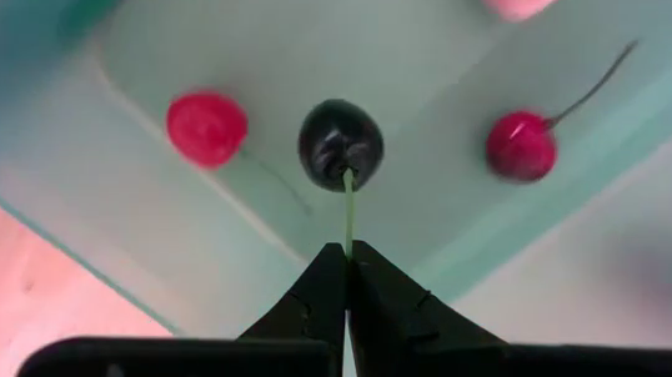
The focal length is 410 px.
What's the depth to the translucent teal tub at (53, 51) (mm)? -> 130 mm
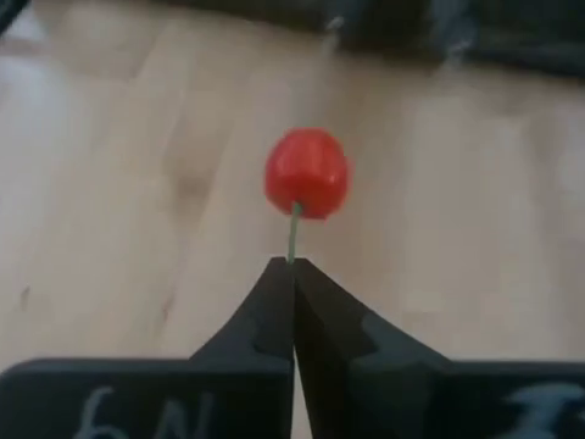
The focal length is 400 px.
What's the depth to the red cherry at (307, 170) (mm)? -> 109 mm
